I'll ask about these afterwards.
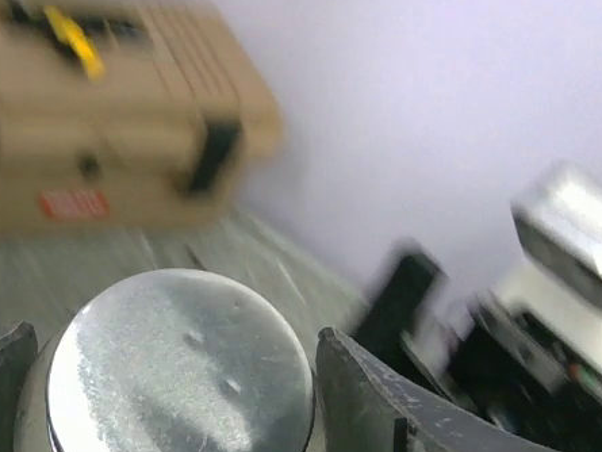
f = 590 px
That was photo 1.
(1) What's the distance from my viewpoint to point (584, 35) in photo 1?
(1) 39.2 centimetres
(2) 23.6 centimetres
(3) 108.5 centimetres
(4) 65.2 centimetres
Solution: (4) 65.2 centimetres
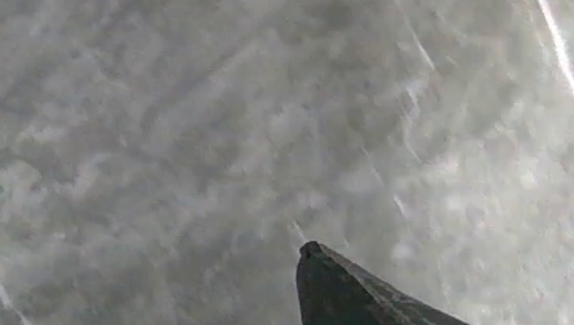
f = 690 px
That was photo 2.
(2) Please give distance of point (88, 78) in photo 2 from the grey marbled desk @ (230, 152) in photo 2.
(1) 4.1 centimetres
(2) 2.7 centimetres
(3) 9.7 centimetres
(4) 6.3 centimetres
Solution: (1) 4.1 centimetres
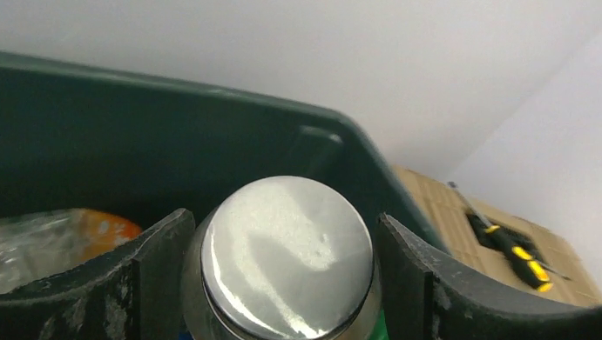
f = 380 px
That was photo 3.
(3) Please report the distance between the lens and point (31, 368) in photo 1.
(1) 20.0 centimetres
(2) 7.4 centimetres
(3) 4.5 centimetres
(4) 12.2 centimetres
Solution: (4) 12.2 centimetres
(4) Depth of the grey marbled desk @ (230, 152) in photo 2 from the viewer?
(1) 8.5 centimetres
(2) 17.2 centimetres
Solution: (2) 17.2 centimetres
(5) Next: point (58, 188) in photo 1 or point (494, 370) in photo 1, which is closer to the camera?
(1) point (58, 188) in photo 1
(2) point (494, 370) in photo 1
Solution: (2) point (494, 370) in photo 1
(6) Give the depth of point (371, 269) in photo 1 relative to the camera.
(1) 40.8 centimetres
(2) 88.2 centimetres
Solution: (2) 88.2 centimetres
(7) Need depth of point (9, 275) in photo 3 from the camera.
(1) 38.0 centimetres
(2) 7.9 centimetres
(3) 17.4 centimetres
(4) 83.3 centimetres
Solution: (3) 17.4 centimetres
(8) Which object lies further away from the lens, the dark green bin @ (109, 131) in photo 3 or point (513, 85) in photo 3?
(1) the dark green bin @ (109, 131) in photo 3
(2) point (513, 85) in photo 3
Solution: (2) point (513, 85) in photo 3
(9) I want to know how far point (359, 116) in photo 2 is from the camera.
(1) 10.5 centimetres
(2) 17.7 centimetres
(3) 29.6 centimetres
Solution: (2) 17.7 centimetres
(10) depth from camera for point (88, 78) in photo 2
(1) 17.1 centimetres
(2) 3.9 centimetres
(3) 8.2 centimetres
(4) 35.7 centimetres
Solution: (1) 17.1 centimetres
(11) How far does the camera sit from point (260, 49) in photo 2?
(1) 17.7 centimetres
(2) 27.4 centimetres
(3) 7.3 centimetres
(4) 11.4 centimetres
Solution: (1) 17.7 centimetres
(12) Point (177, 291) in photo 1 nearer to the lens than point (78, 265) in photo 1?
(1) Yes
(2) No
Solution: (1) Yes
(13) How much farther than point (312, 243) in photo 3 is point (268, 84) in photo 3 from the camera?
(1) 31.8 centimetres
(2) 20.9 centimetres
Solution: (2) 20.9 centimetres
